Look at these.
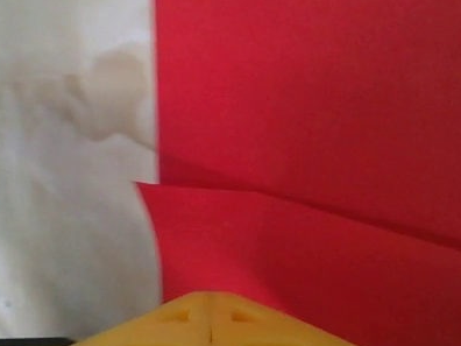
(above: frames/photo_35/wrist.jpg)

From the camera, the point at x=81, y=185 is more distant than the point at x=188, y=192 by 0.030 metres.
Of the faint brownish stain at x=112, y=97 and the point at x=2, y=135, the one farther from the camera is the point at x=2, y=135.
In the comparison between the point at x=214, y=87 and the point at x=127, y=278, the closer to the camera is the point at x=214, y=87.
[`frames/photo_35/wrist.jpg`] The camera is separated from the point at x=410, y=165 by 0.081 metres.
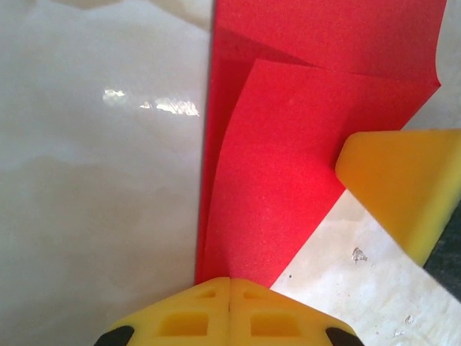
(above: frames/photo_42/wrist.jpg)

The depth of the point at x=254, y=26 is 0.076 metres.
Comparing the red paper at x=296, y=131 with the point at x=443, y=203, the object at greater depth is the red paper at x=296, y=131.
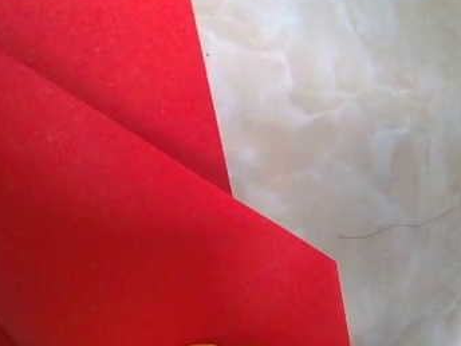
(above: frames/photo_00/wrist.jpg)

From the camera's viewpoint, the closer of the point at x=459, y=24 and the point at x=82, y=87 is the point at x=82, y=87.
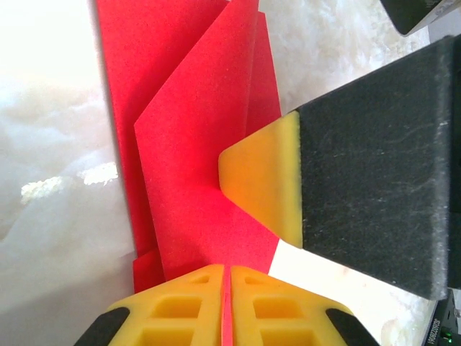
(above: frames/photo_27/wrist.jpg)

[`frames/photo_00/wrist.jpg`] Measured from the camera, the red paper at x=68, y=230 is 0.079 metres away.
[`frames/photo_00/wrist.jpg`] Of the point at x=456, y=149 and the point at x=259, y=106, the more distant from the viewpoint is the point at x=456, y=149.
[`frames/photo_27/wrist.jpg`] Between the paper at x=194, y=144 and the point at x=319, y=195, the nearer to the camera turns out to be the point at x=319, y=195.
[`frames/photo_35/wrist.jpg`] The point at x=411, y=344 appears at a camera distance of 0.087 metres.
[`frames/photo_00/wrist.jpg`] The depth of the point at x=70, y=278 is 0.080 metres.
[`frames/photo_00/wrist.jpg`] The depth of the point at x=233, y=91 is 0.117 metres.
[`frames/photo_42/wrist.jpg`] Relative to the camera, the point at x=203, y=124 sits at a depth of 0.076 metres.
